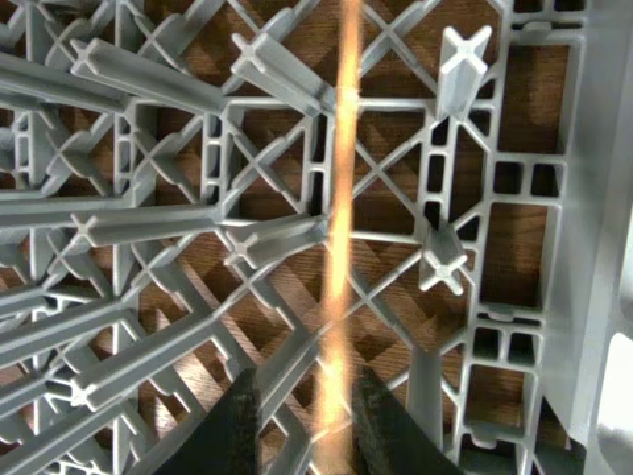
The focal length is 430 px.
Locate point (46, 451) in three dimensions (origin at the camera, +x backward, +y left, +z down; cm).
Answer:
(-18.4, 11.8, 9.4)

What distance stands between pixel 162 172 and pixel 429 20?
0.13 meters

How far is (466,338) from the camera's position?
17.7cm

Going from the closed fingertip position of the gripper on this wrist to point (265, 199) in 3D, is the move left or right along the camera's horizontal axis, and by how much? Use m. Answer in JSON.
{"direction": "left", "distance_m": 0.021}

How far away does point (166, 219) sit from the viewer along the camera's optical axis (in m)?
0.16

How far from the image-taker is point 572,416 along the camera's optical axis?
0.437 feet

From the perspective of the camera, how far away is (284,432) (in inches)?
7.93

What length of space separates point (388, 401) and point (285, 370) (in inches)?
3.36

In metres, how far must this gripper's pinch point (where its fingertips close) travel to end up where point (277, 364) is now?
0.07

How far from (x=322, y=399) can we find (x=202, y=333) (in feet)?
0.22

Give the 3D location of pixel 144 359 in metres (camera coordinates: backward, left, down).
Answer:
(-0.159, 0.065, 0.046)

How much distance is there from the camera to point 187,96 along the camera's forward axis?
6.67 inches

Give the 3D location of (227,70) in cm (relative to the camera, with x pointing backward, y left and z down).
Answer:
(-20.3, 4.2, -8.0)

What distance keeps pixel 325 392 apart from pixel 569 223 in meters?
0.13

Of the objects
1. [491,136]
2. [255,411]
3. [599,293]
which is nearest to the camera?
[255,411]

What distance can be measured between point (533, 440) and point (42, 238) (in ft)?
0.86

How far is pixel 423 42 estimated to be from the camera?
6.88 inches

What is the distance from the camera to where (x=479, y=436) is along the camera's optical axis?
17.6 cm

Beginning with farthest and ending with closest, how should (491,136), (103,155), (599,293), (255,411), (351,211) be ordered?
(103,155) > (351,211) > (491,136) > (599,293) > (255,411)

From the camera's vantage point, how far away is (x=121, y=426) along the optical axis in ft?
0.75

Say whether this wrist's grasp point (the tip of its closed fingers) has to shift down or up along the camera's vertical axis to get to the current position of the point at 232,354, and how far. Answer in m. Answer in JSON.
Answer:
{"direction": "down", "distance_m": 0.023}

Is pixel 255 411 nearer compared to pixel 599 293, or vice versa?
pixel 255 411

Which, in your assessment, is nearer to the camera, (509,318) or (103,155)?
(509,318)

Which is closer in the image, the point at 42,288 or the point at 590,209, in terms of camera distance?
the point at 590,209

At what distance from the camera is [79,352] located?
231 mm

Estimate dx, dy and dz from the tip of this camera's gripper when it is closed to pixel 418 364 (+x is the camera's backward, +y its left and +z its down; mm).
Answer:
(-76, -43, 17)

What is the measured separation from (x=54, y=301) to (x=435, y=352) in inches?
8.17
